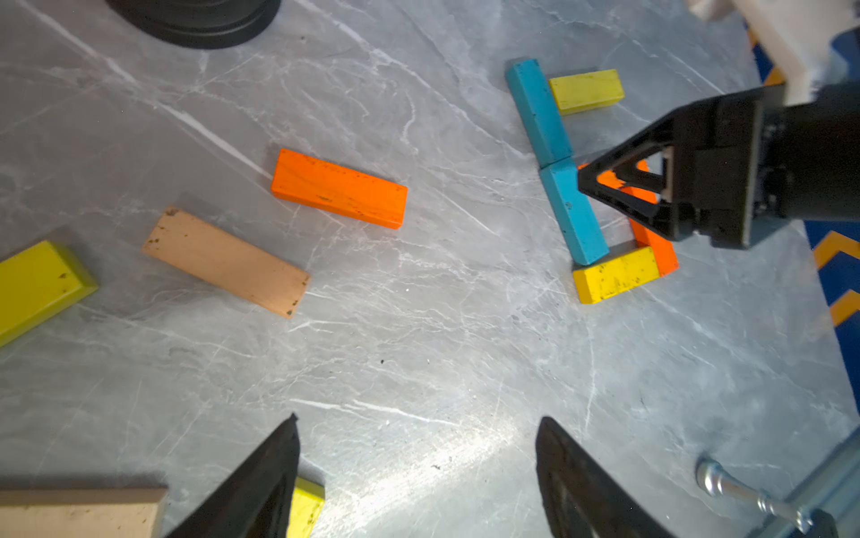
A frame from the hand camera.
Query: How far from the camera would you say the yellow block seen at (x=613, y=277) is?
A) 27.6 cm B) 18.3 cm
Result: A
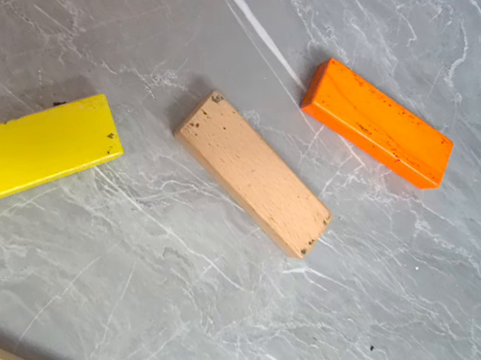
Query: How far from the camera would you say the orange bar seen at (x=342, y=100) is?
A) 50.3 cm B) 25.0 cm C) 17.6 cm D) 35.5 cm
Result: B
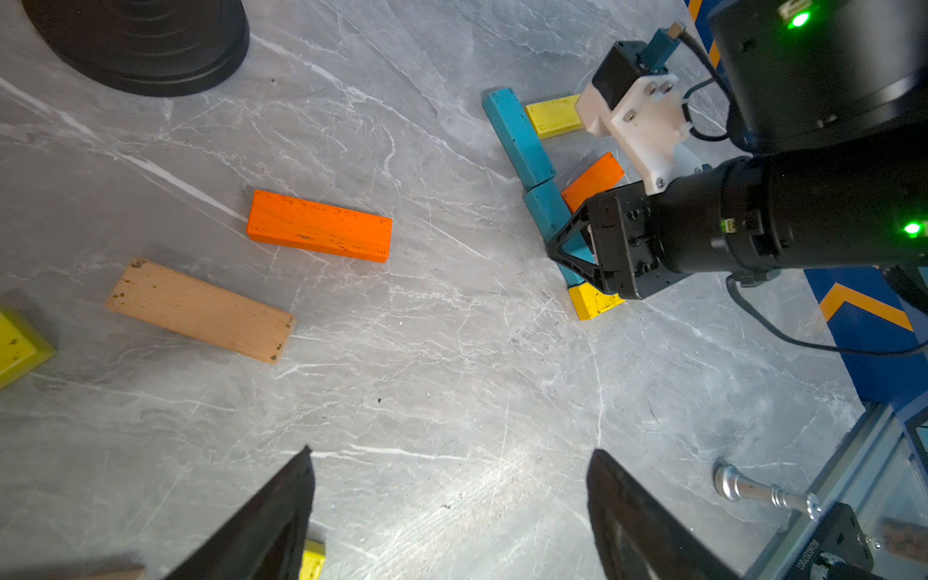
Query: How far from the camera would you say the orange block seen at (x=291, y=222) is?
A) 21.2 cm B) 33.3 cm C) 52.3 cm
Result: A
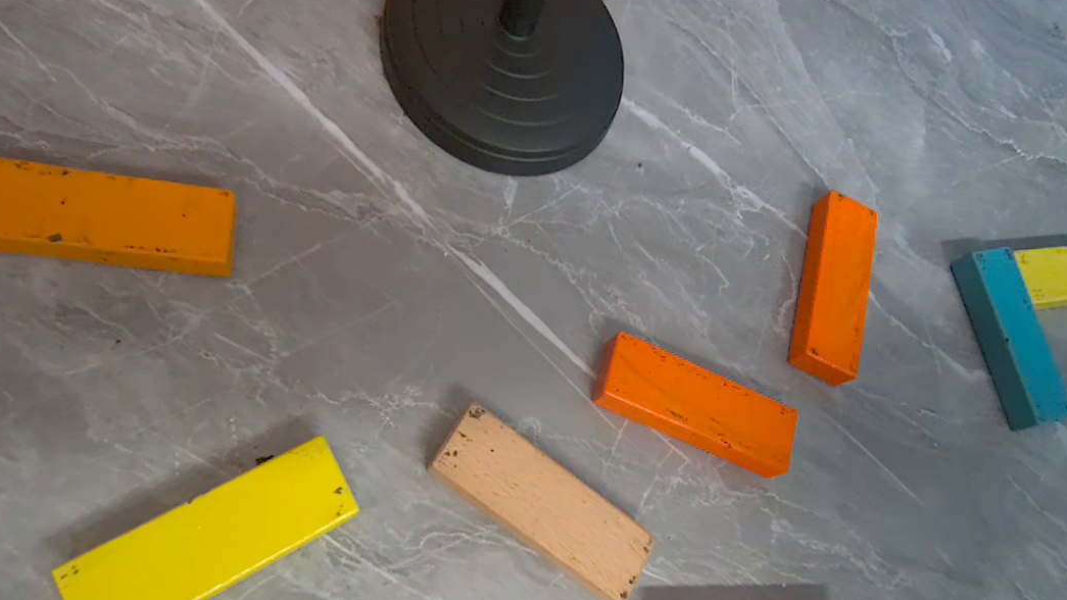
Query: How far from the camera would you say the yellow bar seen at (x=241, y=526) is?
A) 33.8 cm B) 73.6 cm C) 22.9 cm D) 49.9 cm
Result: C
